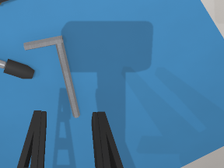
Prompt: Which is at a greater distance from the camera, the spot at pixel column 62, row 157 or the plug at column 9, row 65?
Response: spot at pixel column 62, row 157

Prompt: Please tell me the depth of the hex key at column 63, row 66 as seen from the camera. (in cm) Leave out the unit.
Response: 24

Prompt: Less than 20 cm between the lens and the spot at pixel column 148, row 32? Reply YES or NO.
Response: NO.

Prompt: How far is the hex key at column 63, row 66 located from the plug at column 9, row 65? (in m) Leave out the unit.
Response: 0.05

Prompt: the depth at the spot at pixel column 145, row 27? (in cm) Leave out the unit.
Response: 24

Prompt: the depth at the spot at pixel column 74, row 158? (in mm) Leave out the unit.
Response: 311

